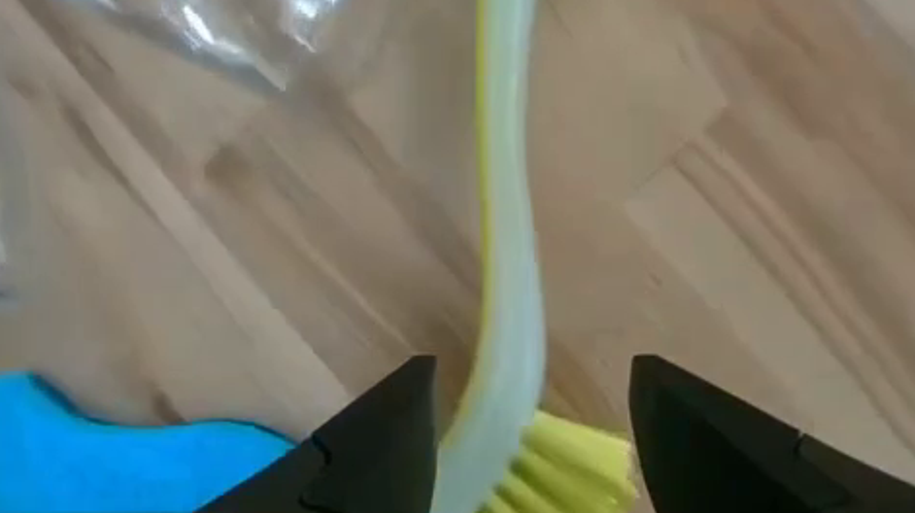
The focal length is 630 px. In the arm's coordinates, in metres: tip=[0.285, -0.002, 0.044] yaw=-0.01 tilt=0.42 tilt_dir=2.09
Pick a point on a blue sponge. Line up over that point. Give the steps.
Blue sponge: at (59, 465)
Going straight down, the gripper lands at: (572, 339)
Error right in the picture ≈ -0.143 m
Error up in the picture ≈ -0.037 m
Picture right, in the arm's axes = (cos(yaw), sin(yaw)) = (cos(-0.01), sin(-0.01)) = (1.000, -0.010)
Picture up, in the arm's axes = (-sin(yaw), cos(yaw)) = (0.010, 1.000)
Move = error right × picture right + error up × picture up = -0.143 × (1.000, -0.010) + (-0.037) × (0.010, 1.000) = (-0.143, -0.036) m
New position = tip + move = (0.285, -0.002) + (-0.143, -0.036) = (0.142, -0.038) m
Length of the move = √((-0.143)² + (-0.036)²) = 0.147 m
Lined up already (within 0.02 m)? 0.147 ≥ 0.02, so no
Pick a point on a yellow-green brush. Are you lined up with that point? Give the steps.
Yellow-green brush: at (535, 496)
Going straight down, the gripper lands at: (572, 339)
Error right in the picture ≈ -0.006 m
Error up in the picture ≈ -0.032 m
Picture right, in the arm's axes = (cos(yaw), sin(yaw)) = (cos(-0.01), sin(-0.01)) = (1.000, -0.010)
Picture up, in the arm's axes = (-sin(yaw), cos(yaw)) = (0.010, 1.000)
Move = error right × picture right + error up × picture up = -0.006 × (1.000, -0.010) + (-0.032) × (0.010, 1.000) = (-0.006, -0.032) m
New position = tip + move = (0.285, -0.002) + (-0.006, -0.032) = (0.279, -0.034) m
Length of the move = √((-0.006)² + (-0.032)²) = 0.033 m
Lined up (within 0.02 m)? 0.033 ≥ 0.02, so no
